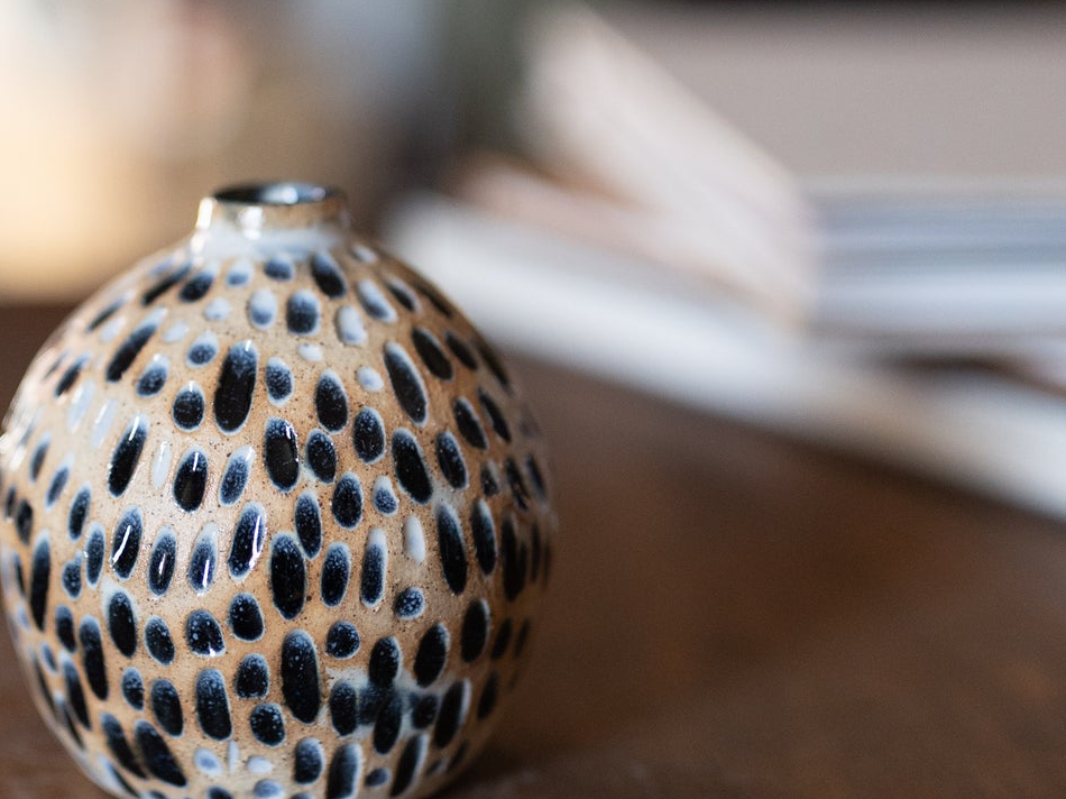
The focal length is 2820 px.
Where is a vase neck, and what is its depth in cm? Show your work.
Position in the image: (274, 214)
Endpoints: (199, 217), (348, 213)
Apparent size = √((348 − 199)² + (217 − 213)²) = 149 px
True size ≈ 2.2 cm
Depth = focal length × true size / apparent size = 2820 × 2.2 / 149 = 41.6 cm
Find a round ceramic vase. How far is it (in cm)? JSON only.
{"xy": [268, 524], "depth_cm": 39.0}
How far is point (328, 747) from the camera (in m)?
0.398
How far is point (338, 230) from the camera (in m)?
0.416
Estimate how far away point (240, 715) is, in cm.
39.3
